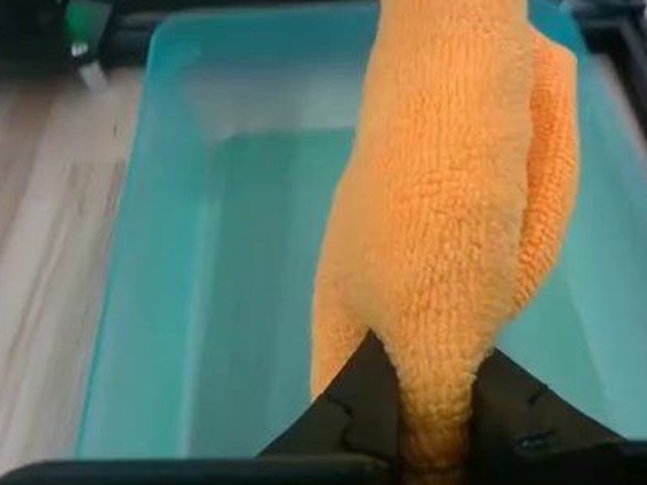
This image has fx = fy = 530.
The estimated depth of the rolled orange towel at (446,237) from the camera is 9 cm.
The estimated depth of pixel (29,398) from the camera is 23 cm.
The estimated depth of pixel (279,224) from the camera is 27 cm.
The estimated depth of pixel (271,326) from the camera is 24 cm.
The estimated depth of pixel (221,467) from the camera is 4 cm.
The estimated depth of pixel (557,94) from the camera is 11 cm.
